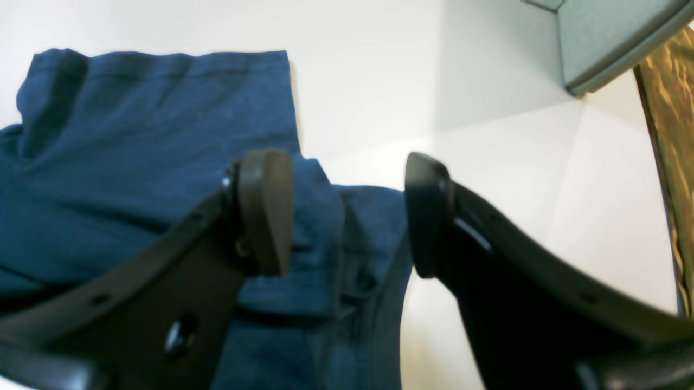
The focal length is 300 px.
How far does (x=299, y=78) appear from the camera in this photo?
0.224m

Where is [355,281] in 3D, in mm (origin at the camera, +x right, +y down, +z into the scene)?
(5, 54, 186)

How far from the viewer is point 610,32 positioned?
0.243 meters

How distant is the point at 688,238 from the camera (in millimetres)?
265

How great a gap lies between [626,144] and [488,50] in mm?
162

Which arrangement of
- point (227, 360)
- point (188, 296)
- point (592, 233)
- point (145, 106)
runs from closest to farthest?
point (188, 296) → point (227, 360) → point (145, 106) → point (592, 233)

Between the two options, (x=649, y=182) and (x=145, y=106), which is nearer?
(x=145, y=106)

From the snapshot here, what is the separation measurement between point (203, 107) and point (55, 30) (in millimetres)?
110

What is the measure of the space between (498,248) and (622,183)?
29.3 centimetres

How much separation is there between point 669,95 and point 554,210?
0.244 metres

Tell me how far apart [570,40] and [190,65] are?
13.48 inches

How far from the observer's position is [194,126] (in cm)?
19.6

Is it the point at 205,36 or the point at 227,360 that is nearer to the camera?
the point at 227,360

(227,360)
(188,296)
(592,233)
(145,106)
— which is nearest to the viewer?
(188,296)

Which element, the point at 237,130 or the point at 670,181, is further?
the point at 670,181

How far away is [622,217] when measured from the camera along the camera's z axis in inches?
9.97

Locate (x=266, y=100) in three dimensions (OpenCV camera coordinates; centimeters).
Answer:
(-5.8, -6.8, 21.2)

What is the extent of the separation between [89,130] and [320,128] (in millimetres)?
144

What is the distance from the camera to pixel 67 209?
0.164m

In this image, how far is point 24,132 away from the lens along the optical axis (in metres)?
0.171

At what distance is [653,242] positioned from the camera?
0.828ft

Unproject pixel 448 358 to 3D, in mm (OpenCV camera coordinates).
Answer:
(63, 102, 185)

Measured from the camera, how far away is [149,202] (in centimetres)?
17.4
